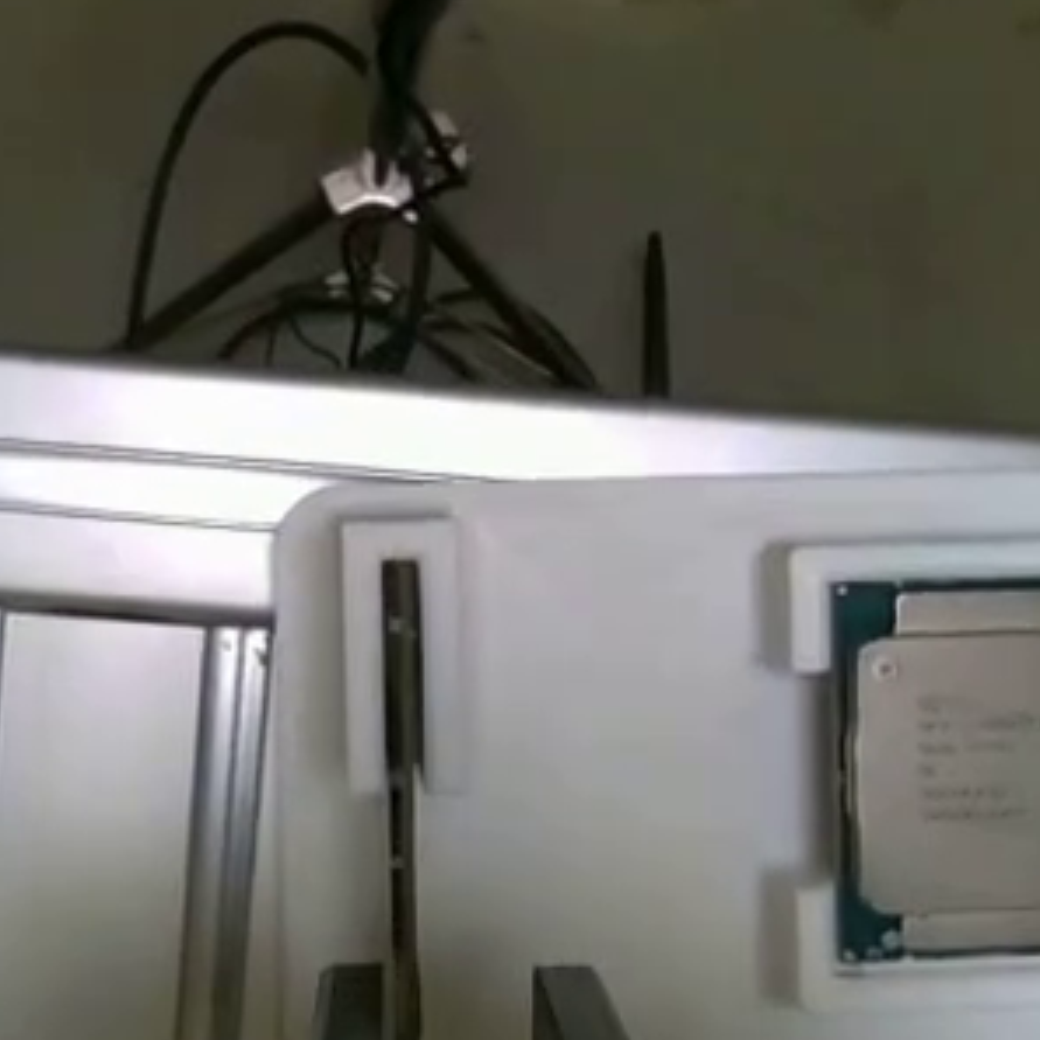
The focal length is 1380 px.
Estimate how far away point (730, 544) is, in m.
0.195
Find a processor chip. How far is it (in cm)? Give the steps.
Position in the image: (992, 702)
Edges: (995, 583), (999, 954)
Span in pixels = √((999 - 995)² + (954 - 583)²) = 371 px
Real span ≈ 5.1 cm
Depth = focal length · real span / span in pixels = 1380 · 5.1 / 371 = 19.0 cm
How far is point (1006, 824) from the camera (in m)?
0.185
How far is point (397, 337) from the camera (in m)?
0.927
